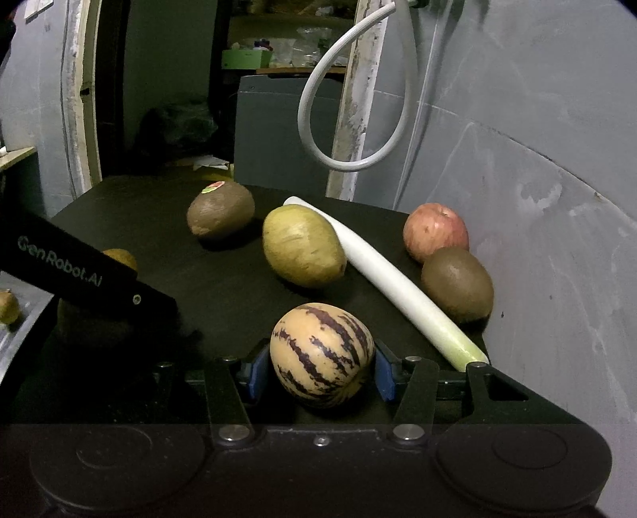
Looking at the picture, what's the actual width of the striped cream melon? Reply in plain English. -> The width of the striped cream melon is 0.046 metres.
